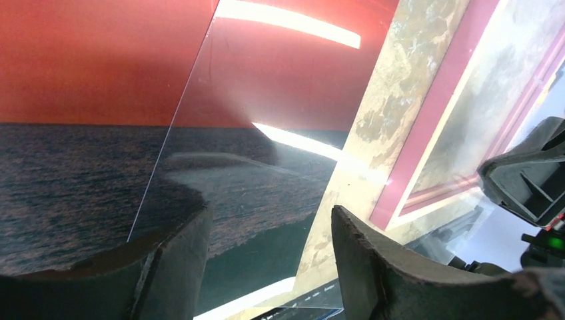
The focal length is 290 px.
Q1. Is the distance from the camera to the point at (498, 14) smaller than the distance from the camera to the point at (309, 195)?
A1. no

Q2. What's the distance between the point at (498, 14) and the point at (374, 173)?
A2. 18.1 cm

Q3. Please tell me the depth of the point at (374, 173) as seen from the camera.
A3. 25.9 cm

Q4. How far away from the viewer does the point at (339, 163) sit?
A4. 21.6 cm

